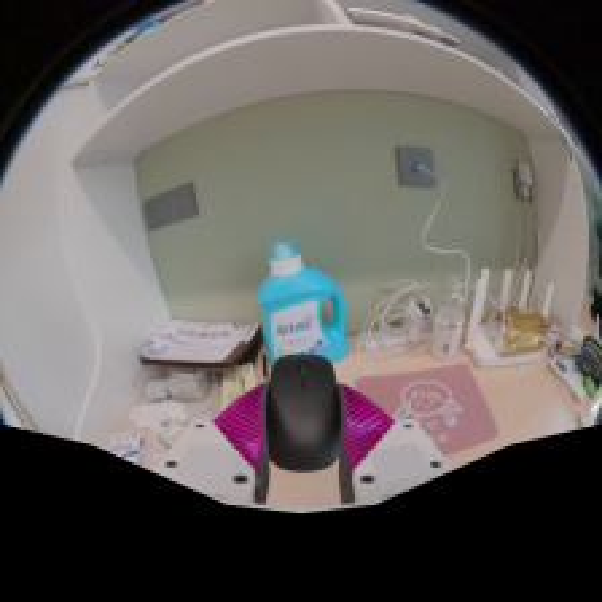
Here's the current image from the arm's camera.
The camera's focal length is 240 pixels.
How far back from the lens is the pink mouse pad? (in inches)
It's 13.3 inches away.
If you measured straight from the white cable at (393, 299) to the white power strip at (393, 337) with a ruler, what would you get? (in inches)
~4.6 inches
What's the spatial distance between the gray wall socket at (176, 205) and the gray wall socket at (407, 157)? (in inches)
I'd say 21.9 inches.
